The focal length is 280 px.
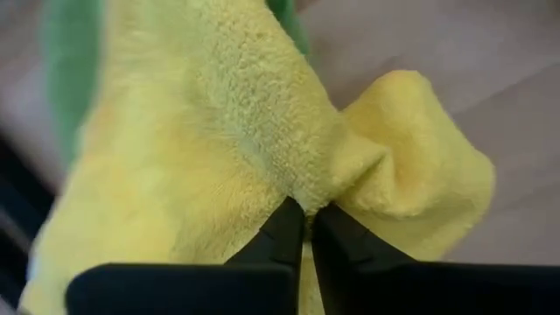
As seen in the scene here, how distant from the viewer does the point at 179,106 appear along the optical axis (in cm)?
12.8

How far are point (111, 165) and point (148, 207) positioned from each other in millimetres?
32

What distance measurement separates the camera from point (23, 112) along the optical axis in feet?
0.58

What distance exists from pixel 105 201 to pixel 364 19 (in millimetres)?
164

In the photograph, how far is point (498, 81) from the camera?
0.484 feet

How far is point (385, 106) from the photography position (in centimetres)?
13.2

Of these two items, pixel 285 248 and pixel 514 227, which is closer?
pixel 285 248

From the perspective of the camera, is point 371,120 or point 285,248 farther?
point 371,120

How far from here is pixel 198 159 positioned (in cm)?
12.8

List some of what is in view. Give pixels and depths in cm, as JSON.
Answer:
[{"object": "yellow towel", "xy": [308, 194], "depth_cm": 10.1}]

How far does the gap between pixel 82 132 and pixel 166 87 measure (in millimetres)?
64

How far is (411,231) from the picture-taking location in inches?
4.90

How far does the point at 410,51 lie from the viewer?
0.15 metres

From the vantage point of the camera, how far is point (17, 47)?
0.543 feet

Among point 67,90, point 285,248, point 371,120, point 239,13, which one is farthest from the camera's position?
point 67,90

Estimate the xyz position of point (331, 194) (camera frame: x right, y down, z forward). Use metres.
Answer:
(0.018, 0.013, 0.104)

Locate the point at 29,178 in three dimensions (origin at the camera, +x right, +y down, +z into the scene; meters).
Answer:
(-0.168, 0.012, 0.186)

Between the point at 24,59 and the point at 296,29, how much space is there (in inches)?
6.37
